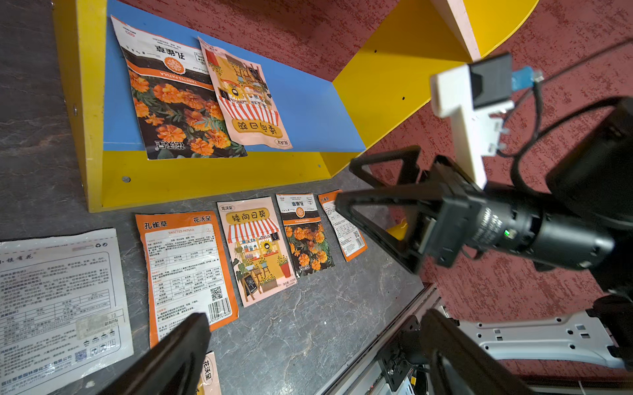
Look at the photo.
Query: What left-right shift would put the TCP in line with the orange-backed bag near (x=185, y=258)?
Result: left 7.4 in
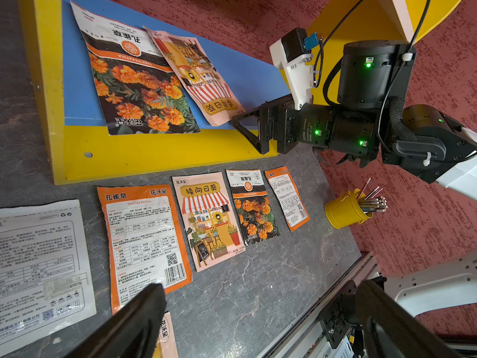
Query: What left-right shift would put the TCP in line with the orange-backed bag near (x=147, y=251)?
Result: left 6.9 in
